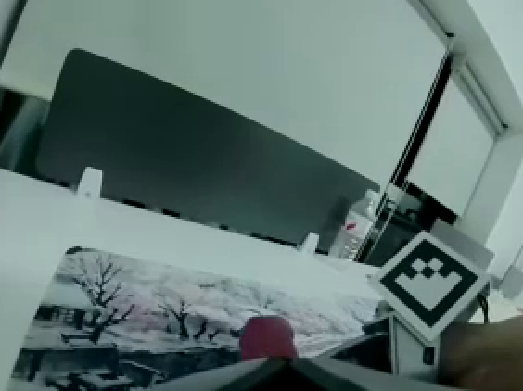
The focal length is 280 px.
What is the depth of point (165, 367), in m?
0.223
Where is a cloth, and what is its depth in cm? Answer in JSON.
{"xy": [267, 338], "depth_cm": 24.1}
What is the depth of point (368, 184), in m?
0.758
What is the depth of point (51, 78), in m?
0.465
